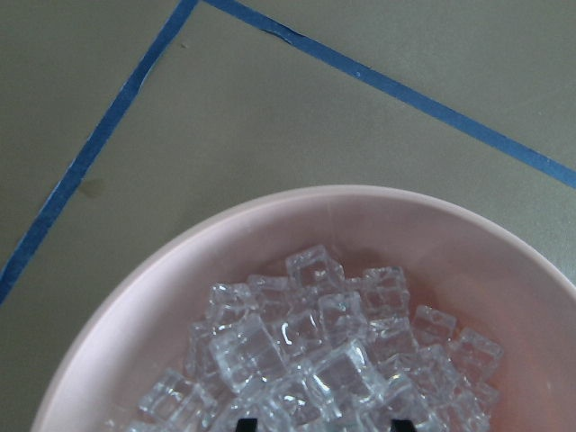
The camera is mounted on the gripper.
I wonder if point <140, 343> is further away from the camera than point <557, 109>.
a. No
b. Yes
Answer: a
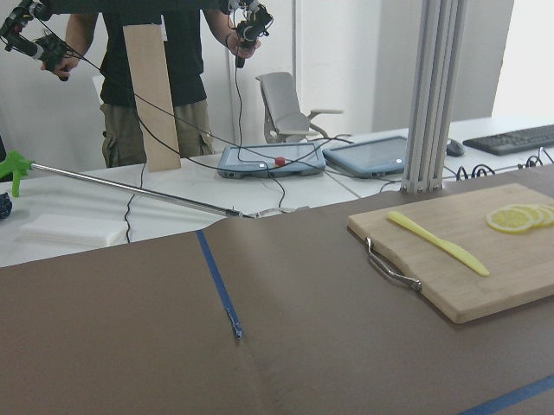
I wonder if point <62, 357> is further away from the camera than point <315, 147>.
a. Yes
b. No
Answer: b
